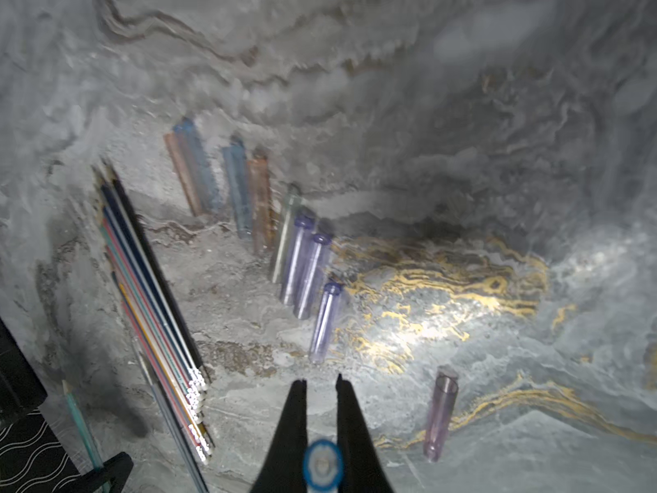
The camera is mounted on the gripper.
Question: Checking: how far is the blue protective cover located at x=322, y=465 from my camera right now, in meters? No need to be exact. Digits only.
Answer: 0.06

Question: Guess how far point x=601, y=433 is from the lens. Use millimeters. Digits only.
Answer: 111

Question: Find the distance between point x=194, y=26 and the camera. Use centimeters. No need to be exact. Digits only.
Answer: 14

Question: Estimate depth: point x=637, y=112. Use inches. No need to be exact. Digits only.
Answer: 3

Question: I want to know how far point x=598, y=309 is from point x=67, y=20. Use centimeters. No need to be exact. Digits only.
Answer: 32

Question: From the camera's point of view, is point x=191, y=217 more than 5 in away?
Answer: yes

